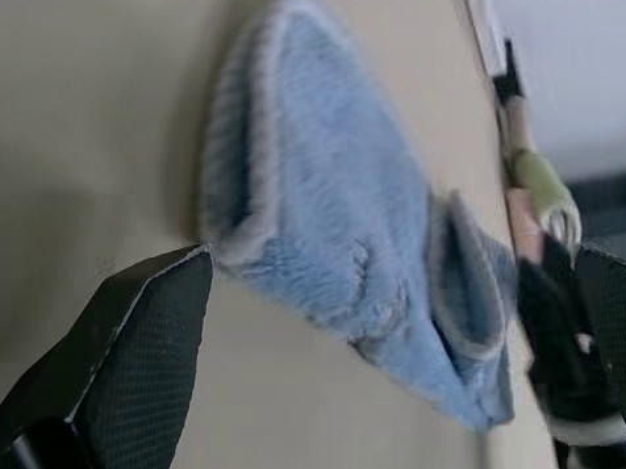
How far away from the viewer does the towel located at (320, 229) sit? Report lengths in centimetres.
14 centimetres, roughly.
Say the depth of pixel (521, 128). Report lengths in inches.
It's roughly 29 inches from the lens.
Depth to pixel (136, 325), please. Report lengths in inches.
Somewhere near 3 inches.
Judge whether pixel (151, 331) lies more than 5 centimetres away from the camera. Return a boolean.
True
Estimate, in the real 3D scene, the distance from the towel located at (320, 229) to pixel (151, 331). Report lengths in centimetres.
Around 7 centimetres, point to point.
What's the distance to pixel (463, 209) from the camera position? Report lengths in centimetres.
Its depth is about 28 centimetres.
